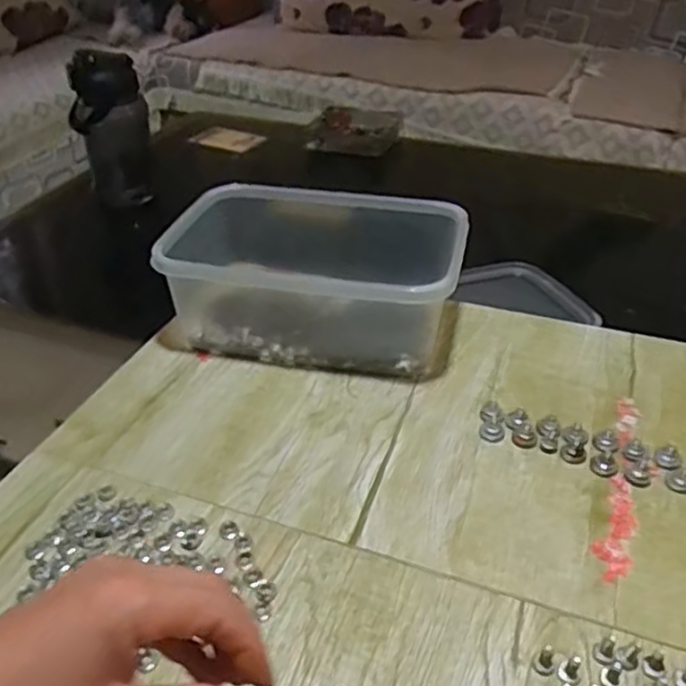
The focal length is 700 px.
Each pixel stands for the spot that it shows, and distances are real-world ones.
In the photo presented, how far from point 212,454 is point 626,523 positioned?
0.909 feet

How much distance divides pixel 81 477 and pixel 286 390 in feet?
0.532

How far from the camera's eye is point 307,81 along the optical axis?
170.9 cm

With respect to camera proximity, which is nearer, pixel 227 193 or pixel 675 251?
pixel 227 193

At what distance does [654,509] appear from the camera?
44.8 cm

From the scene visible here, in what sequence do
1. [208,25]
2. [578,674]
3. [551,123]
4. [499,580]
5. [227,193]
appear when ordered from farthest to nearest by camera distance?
[208,25] → [551,123] → [227,193] → [499,580] → [578,674]

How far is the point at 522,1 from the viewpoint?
6.610ft

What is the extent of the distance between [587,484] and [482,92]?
1325 mm

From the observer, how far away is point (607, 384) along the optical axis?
1.805 ft

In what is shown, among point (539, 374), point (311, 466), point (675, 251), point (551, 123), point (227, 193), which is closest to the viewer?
point (311, 466)

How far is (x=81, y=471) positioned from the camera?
1.569 feet

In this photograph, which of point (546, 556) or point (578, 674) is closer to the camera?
point (578, 674)

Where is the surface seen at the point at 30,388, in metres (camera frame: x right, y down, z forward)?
(-0.487, 0.071, 1.089)

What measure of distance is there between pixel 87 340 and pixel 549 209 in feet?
5.869

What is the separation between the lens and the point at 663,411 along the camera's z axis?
526 millimetres

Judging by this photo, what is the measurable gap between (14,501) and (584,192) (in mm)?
2334

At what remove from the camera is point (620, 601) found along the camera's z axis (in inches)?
15.59

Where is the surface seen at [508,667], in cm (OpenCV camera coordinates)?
(8.7, 17.0, 36.6)

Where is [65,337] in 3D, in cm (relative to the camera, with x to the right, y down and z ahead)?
(-43.7, -0.9, 110.0)

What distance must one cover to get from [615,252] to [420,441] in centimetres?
229.8

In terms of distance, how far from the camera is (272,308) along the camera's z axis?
2.011ft

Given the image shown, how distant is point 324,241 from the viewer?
0.692 meters

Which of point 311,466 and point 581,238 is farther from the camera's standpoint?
point 581,238
